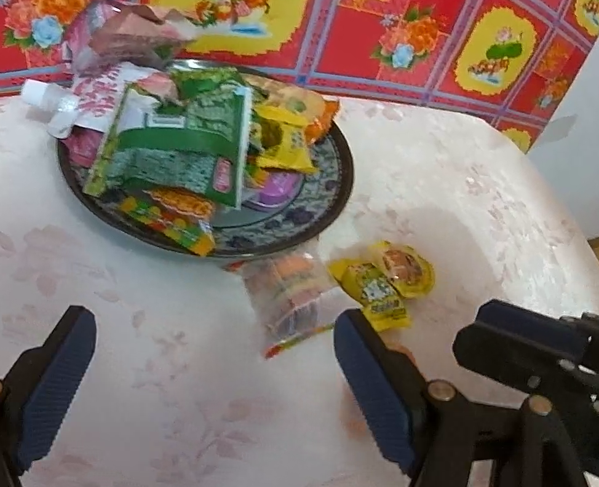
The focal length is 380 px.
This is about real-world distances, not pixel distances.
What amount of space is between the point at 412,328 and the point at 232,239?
0.348ft

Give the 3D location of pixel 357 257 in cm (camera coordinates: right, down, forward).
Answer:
(3.3, 0.8, 20.8)

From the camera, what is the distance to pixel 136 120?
0.136 meters

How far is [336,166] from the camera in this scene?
0.227m

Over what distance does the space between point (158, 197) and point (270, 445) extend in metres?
0.117

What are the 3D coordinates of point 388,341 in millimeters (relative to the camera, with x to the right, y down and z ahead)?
(46, 49, 183)

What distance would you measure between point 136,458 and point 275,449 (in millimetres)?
55

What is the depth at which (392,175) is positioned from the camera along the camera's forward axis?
261 mm

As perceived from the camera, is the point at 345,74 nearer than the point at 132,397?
No

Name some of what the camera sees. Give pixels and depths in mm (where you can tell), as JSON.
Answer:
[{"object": "green packet", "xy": [179, 155], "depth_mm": 142}, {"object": "round yellow jelly cup", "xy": [407, 272], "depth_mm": 189}, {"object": "small yellow packet", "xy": [376, 297], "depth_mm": 175}, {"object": "clear packet", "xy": [290, 297]}, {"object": "dark patterned plate", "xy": [309, 217], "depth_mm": 198}]

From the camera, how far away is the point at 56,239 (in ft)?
0.501

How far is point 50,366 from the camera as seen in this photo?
7.1 centimetres

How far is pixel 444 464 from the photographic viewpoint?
0.195 ft

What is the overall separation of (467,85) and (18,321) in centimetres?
43.9

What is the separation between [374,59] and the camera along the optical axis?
0.981ft

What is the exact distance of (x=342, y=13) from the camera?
0.253 metres

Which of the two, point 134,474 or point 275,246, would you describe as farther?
point 275,246

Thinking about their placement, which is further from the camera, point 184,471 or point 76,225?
point 76,225
